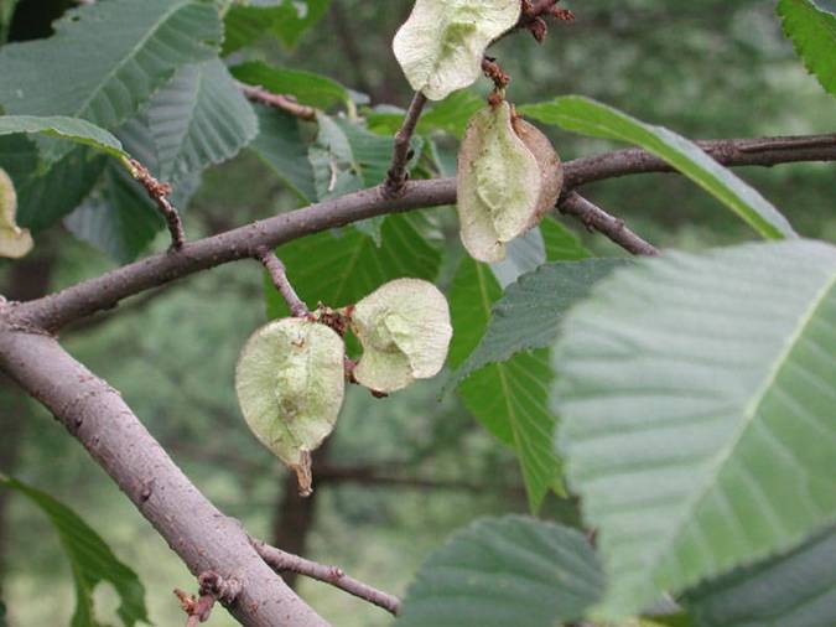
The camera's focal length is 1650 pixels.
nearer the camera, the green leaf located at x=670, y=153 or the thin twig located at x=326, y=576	The green leaf
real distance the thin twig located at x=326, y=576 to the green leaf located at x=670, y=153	85 millimeters
